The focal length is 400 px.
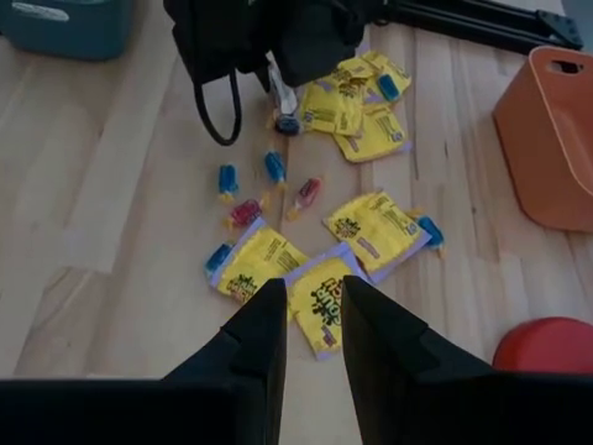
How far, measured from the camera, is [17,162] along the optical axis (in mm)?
341

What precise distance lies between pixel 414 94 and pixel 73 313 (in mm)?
443

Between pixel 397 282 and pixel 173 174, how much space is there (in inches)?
9.22

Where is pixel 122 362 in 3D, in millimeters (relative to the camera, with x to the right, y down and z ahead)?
(-132, 107, 295)

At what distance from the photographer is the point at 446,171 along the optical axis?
46.3 centimetres

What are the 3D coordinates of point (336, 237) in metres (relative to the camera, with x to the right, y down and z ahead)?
(0.038, 0.015, 0.389)

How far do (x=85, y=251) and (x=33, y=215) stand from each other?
0.056 meters

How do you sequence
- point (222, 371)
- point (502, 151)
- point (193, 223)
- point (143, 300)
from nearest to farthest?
point (222, 371), point (143, 300), point (193, 223), point (502, 151)

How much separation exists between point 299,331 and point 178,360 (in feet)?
0.333

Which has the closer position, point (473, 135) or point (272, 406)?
point (272, 406)

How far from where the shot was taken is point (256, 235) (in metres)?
0.357

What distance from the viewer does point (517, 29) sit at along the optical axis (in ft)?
1.992

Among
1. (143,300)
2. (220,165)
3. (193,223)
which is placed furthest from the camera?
(220,165)

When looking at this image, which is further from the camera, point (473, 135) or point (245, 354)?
point (473, 135)

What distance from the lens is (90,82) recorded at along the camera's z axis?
398mm

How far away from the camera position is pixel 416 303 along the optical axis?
1.250ft

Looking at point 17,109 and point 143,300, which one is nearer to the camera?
point 143,300

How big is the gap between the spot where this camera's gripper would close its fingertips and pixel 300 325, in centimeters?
23.9

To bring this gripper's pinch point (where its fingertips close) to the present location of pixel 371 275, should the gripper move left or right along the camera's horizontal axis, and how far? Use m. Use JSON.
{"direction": "right", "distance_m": 0.066}

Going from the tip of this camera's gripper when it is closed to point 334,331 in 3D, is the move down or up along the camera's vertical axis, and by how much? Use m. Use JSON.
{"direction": "down", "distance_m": 0.072}

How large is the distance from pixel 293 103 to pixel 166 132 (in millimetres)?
140

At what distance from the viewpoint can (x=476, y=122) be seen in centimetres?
51.1

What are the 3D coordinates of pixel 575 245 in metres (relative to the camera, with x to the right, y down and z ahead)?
(0.304, 0.025, 0.461)

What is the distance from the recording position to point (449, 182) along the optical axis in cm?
45.7

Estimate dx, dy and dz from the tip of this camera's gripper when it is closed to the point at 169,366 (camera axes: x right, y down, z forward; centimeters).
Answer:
(-10.0, 9.2, 19.3)

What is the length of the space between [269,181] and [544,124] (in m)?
0.288

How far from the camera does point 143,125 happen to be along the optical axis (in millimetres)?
391
